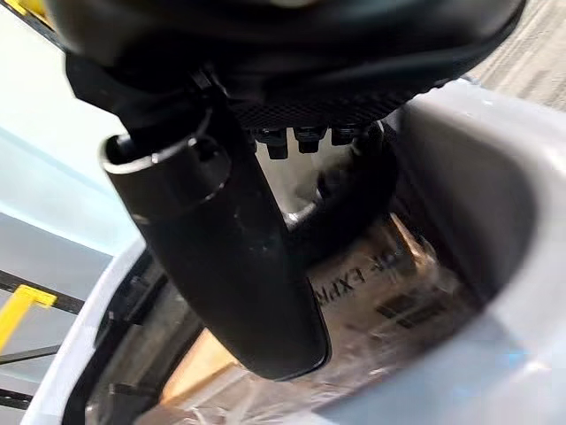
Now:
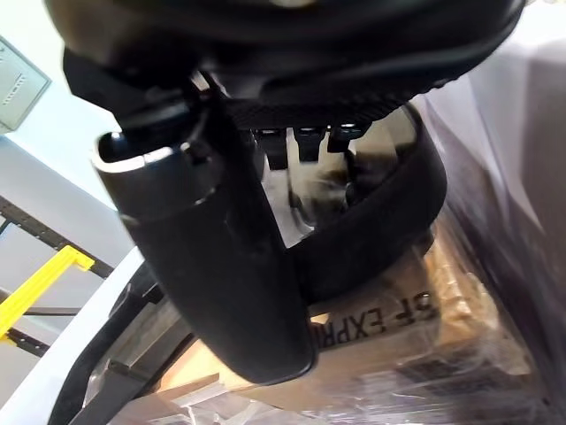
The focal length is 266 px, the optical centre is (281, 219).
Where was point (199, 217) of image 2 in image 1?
on the gripper
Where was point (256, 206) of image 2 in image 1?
on the gripper
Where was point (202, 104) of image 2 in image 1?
on the gripper
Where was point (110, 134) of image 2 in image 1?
on the gripper
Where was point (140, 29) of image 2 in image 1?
on the gripper
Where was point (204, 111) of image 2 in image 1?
on the gripper
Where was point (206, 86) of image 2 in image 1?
on the gripper
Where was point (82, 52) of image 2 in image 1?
on the gripper
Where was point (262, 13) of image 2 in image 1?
on the gripper
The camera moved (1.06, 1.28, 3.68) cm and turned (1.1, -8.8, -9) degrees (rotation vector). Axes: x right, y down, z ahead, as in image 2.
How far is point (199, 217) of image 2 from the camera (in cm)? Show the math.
Same point in image 1: it moves with the camera, so can't triangulate
Depth by eye ~ 6.1 cm
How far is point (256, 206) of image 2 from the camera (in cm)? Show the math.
Same point in image 1: it moves with the camera, so can't triangulate
Depth by eye ~ 6.8 cm
